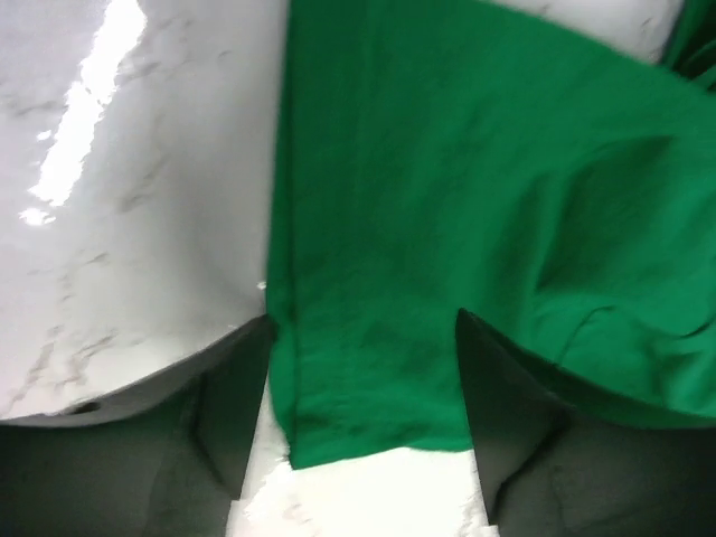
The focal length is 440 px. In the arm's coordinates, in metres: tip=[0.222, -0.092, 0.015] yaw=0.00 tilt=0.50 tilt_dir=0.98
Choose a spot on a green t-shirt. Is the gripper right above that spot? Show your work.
Green t-shirt: pixel (478, 159)
Going straight down, the gripper lands at: (352, 312)
Gap right in the picture ≈ 0.043 m
Gap up in the picture ≈ 0.052 m
Picture right, in the arm's axes = (cos(yaw), sin(yaw)) = (cos(0.00), sin(0.00)) = (1.000, 0.000)
Picture up, in the arm's axes = (-sin(yaw), cos(yaw)) = (0.000, 1.000)
Move = gap right × picture right + gap up × picture up = 0.043 × (1.000, 0.000) + 0.052 × (0.000, 1.000) = (0.043, 0.052) m
Goal = tip + move = (0.222, -0.092) + (0.043, 0.052) = (0.265, -0.040) m
Distance to move = √(0.043² + 0.052²) = 0.067 m
Lined up (within 0.02 m)? 0.067 ≥ 0.02, so no
